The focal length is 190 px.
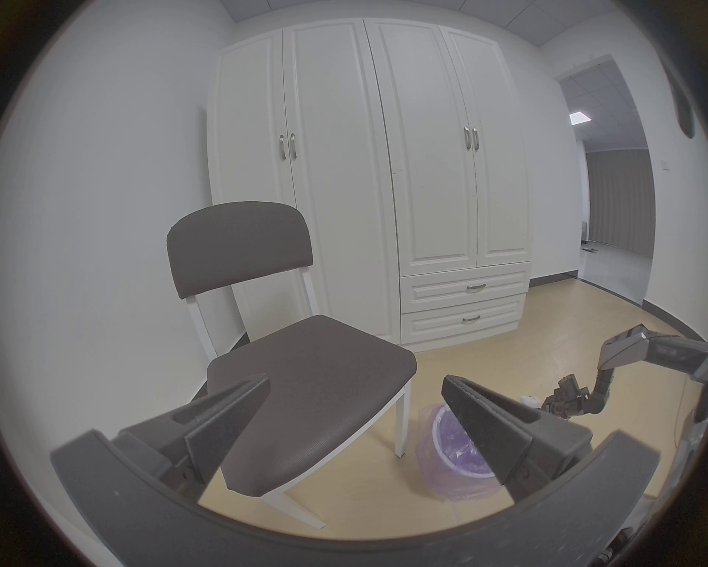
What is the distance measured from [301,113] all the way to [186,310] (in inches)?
40.16

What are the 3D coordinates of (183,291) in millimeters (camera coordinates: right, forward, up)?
(-398, 356, -15)

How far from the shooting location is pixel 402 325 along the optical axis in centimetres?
92.4

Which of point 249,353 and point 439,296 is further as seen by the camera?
point 439,296

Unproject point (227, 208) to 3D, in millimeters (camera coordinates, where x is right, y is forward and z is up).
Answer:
(-320, 411, 192)

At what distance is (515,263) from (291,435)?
117.6 cm

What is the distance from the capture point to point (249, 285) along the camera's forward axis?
822 mm

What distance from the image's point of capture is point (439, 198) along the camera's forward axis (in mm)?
735

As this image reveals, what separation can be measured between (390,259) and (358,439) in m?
0.72

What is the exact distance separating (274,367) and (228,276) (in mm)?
248

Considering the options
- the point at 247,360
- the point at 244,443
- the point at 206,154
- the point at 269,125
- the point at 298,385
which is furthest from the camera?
the point at 206,154

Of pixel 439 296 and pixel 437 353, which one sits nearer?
pixel 439 296

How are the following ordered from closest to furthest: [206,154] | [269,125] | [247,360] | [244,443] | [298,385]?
1. [244,443]
2. [298,385]
3. [247,360]
4. [269,125]
5. [206,154]

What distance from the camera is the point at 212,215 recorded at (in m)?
0.39

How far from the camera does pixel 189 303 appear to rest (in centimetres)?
37.9

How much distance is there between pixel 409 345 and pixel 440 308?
25.8 cm

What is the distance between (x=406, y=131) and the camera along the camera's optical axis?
0.64 m

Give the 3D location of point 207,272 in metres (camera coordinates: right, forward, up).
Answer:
(-0.347, 0.388, 0.028)

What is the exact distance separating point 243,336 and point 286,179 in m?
1.02

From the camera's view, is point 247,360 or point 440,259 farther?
point 440,259

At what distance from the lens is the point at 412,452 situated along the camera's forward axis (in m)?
0.49

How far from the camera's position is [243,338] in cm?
114.8

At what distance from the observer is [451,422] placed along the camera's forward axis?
1.296 feet
